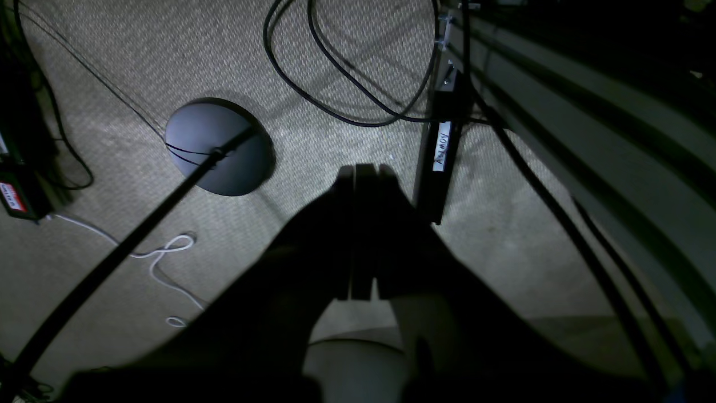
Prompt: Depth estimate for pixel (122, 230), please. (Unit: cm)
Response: 98.7 cm

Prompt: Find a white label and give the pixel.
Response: (441, 160)

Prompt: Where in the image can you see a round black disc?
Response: (220, 146)

